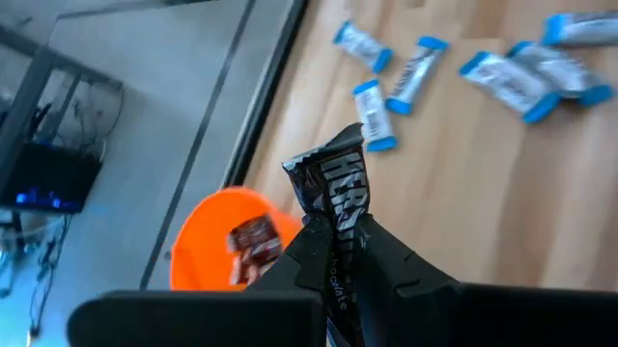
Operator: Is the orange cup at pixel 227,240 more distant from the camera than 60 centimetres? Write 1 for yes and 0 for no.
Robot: 0
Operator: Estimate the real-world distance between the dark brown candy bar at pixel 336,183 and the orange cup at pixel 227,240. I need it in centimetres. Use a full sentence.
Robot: The dark brown candy bar at pixel 336,183 and the orange cup at pixel 227,240 sit about 26.6 centimetres from each other.
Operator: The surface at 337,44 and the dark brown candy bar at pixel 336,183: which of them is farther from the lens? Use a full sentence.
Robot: Of the surface at 337,44 and the dark brown candy bar at pixel 336,183, the more remote from the camera is the surface at 337,44.
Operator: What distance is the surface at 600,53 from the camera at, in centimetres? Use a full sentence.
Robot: The surface at 600,53 appears at a camera distance of 27.7 centimetres.
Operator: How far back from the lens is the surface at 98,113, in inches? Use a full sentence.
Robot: Looking through the camera, the surface at 98,113 is about 106.2 inches away.
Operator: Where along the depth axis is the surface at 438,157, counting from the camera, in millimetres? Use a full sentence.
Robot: Looking through the camera, the surface at 438,157 is about 327 millimetres away.
